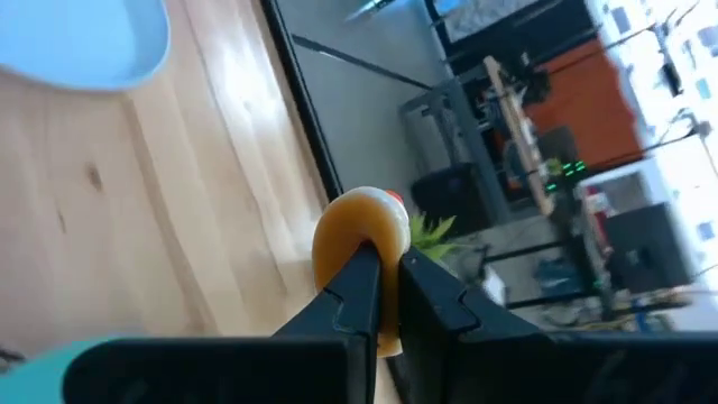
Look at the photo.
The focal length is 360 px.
Out of the spot at pixel (x=187, y=279) and the spot at pixel (x=408, y=150), the one further from the camera is the spot at pixel (x=408, y=150).
The range from the camera to the spot at pixel (x=62, y=98) is 10.7 in.
Checking the spot at pixel (x=233, y=145) against the spot at pixel (x=169, y=329), the one with less depth is the spot at pixel (x=169, y=329).
Between the spot at pixel (x=475, y=25) and the spot at pixel (x=62, y=98), the distance is 149.2 in.
